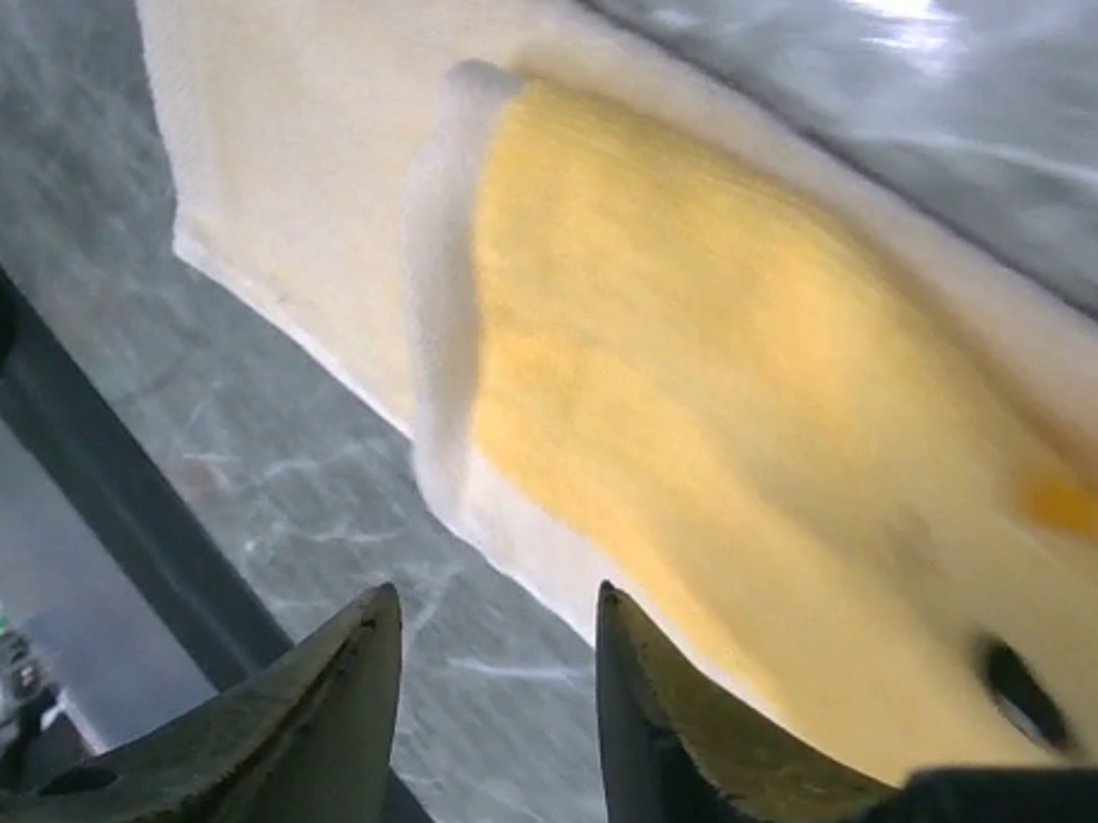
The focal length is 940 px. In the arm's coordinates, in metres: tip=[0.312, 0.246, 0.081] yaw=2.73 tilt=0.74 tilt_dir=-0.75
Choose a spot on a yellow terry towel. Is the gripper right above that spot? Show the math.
Yellow terry towel: pixel (697, 400)
Spot straight below the gripper: (667, 476)
Error right in the image ≈ 0.006 m
Error up in the image ≈ 0.020 m
Image right, in the arm's axes = (cos(yaw), sin(yaw)) = (cos(2.73), sin(2.73)) = (-0.916, 0.400)
Image up, in the arm's axes = (-sin(yaw), cos(yaw)) = (-0.400, -0.916)
Move = error right × image right + error up × image up = 0.006 × (-0.916, 0.400) + 0.020 × (-0.400, -0.916) = (-0.013, -0.016) m
Goal = tip + move = (0.312, 0.246) + (-0.013, -0.016) = (0.299, 0.230) m
Distance to move = √((-0.013)² + (-0.016)²) = 0.021 m
Lined up (within 0.02 m)? 0.021 ≥ 0.02, so no
